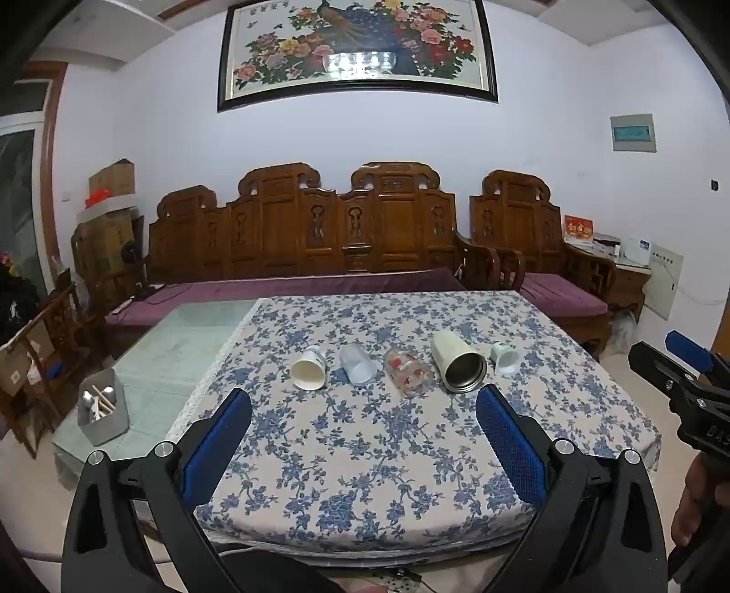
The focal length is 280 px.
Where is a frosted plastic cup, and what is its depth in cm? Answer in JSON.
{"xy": [358, 365], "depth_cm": 56.0}
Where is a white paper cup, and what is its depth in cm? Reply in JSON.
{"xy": [308, 371], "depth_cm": 53.2}
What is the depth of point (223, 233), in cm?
159.2
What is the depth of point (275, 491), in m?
0.33
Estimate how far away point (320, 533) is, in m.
0.27
